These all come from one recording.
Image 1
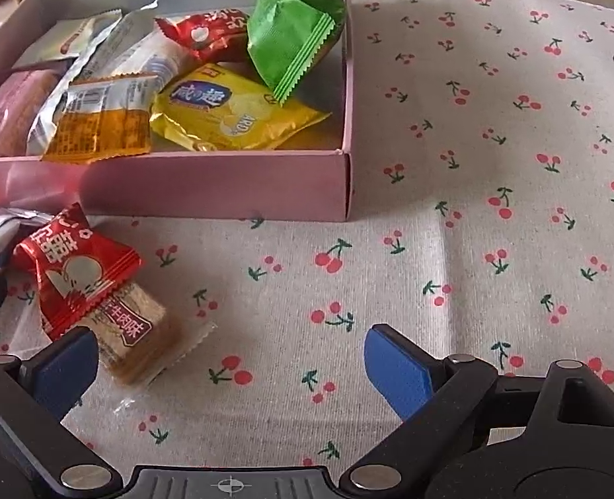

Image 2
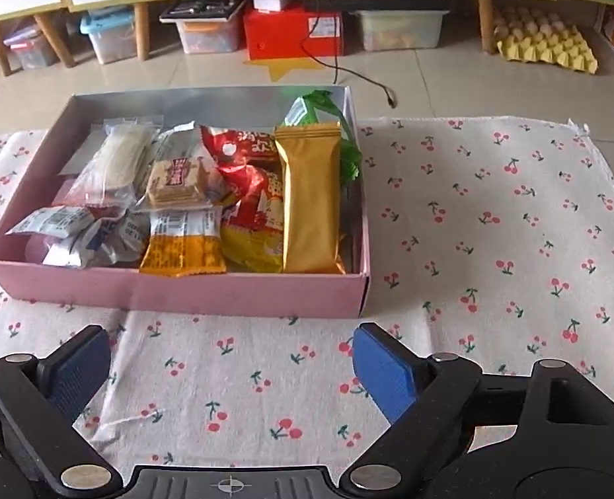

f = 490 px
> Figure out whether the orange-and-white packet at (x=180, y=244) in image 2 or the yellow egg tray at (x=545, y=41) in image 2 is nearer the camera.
the orange-and-white packet
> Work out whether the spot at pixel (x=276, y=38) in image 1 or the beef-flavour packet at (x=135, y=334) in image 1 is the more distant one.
the spot at pixel (x=276, y=38) in image 1
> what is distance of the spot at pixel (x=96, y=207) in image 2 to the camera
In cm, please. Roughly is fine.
30 centimeters
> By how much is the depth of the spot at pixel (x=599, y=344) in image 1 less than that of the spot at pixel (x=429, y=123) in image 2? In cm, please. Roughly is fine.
25 centimeters
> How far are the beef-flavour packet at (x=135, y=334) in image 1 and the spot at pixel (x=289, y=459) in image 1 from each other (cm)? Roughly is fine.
7 centimeters
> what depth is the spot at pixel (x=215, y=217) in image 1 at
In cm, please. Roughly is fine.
23 centimeters
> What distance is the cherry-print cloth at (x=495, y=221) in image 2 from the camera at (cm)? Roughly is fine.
35 centimeters
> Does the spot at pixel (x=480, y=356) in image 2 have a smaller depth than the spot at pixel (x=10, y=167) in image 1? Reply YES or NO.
NO
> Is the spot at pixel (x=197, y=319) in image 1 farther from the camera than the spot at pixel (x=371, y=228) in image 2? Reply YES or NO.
NO
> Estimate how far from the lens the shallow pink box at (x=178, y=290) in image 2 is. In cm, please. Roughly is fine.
28 centimeters
